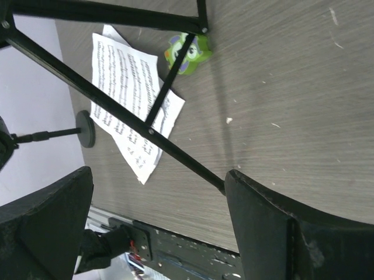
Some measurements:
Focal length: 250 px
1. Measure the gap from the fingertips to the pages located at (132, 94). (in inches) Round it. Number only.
15
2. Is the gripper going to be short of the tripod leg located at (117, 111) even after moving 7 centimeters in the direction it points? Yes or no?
Yes.
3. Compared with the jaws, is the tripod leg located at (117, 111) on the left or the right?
left
